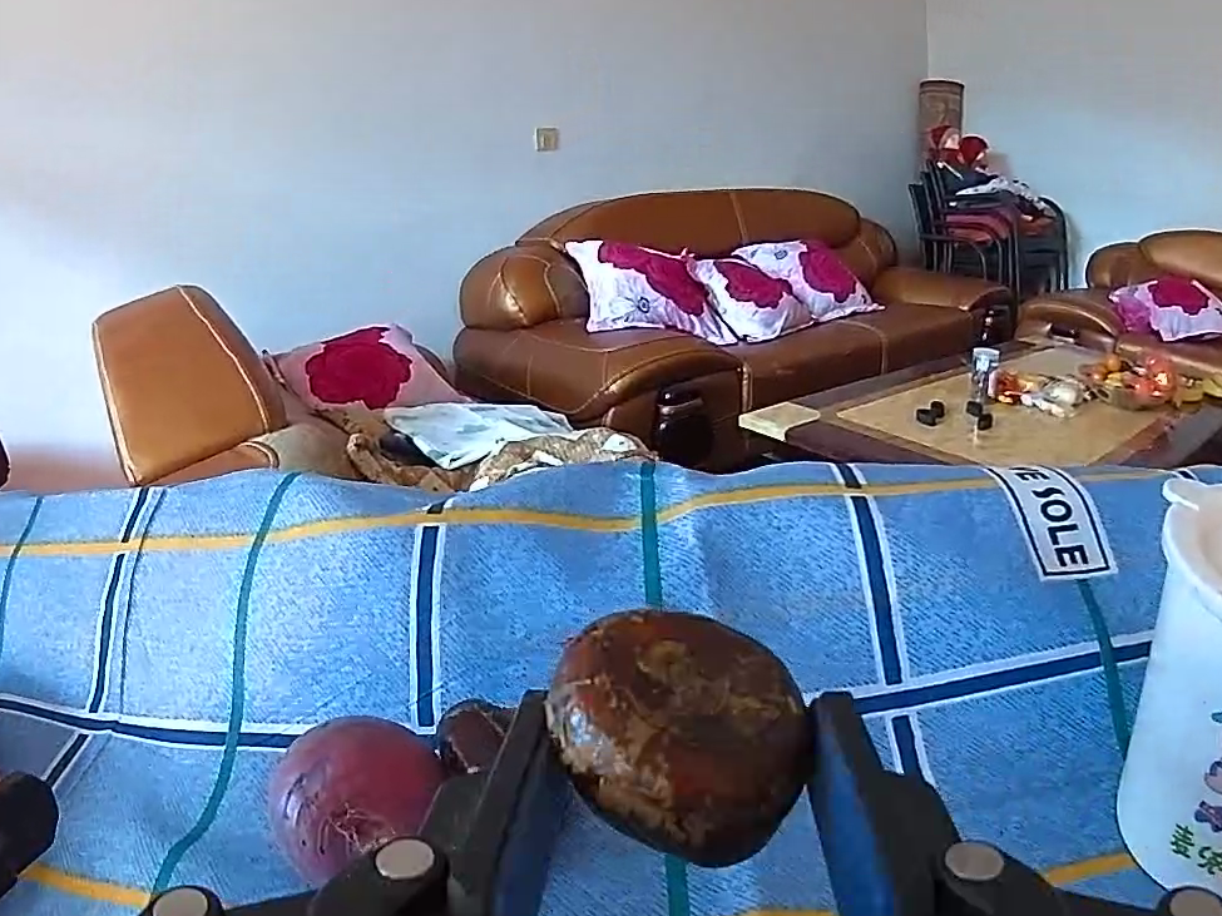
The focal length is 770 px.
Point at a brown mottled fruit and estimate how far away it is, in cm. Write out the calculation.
Position in the image: (676, 723)
Edges: (555, 669), (798, 791)
Size in the image = sqrt((798 - 555)^2 + (791 - 669)^2) = 272 px
Physical size: about 3.9 cm
Distance from the camera = focal length * physical size / size in the image = 770 * 3.9 / 272 = 11.0 cm
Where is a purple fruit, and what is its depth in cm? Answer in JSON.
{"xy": [356, 786], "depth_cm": 17.4}
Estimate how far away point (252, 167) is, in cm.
196.4
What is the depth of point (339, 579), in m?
0.26
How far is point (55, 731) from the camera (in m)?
0.23
